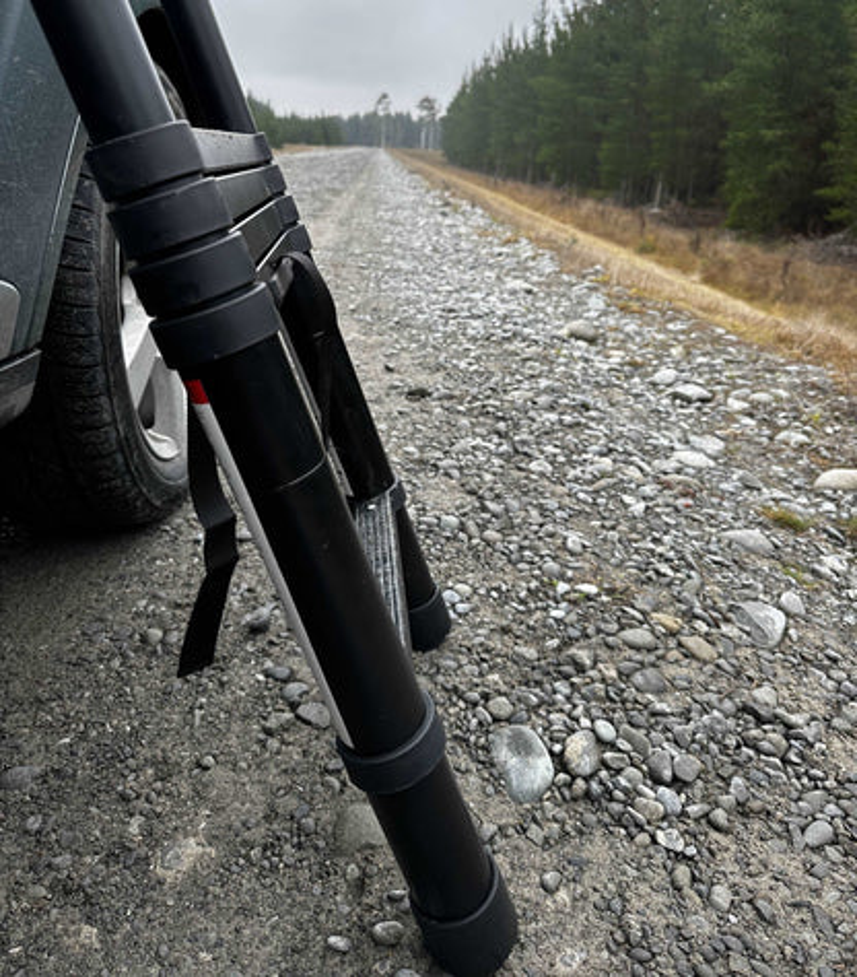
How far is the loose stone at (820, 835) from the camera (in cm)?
166.2
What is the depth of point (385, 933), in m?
1.385
